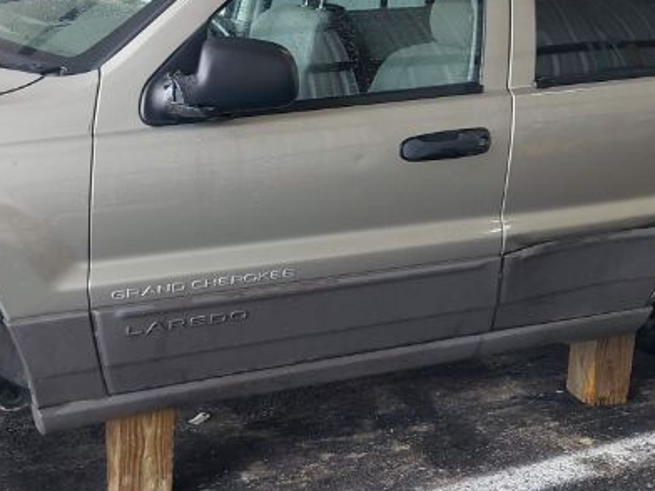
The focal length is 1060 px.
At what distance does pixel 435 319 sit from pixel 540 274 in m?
0.37

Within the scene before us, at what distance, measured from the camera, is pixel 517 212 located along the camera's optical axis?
306 cm

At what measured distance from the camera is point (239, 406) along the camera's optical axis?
381 cm

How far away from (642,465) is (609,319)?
0.49 metres

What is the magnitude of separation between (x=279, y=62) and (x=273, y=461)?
1.47 m

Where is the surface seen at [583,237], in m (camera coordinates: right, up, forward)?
(0.77, 0.02, 3.21)

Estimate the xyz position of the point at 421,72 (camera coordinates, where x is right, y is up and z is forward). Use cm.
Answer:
(26, 47, 290)

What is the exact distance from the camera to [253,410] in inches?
149

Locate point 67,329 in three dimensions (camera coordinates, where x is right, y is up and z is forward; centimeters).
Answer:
(-63, -20, 254)

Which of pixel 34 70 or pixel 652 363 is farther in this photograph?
pixel 652 363

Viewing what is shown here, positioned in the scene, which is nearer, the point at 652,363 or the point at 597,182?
the point at 597,182

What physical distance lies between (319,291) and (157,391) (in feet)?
1.63

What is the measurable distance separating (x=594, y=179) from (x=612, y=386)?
1037mm

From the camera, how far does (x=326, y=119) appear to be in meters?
2.72

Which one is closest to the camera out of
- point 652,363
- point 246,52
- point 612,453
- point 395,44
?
point 246,52

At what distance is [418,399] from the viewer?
3.91 m

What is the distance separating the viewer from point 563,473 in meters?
3.41

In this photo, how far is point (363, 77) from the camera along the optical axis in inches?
111

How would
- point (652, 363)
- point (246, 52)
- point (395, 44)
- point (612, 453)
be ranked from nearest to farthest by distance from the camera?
point (246, 52) → point (395, 44) → point (612, 453) → point (652, 363)

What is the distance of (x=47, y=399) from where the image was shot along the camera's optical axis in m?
2.61

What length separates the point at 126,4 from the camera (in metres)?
2.79

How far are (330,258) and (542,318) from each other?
828 millimetres
